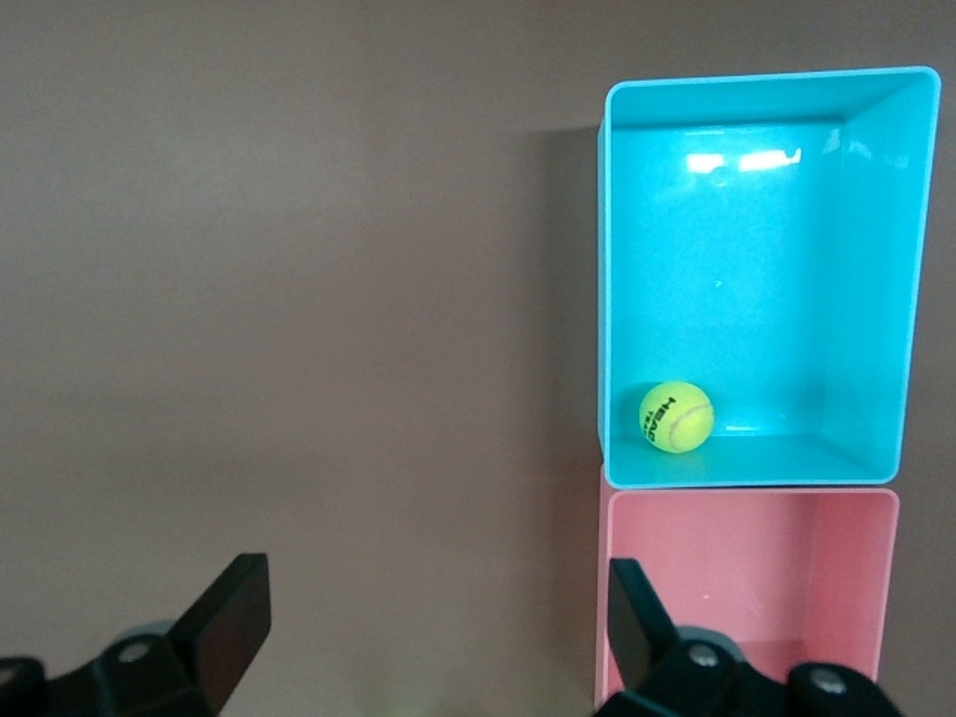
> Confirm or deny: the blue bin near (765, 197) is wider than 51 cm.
No
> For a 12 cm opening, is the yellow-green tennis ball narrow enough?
Yes
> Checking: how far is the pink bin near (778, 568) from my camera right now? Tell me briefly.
59.8 cm from the camera.
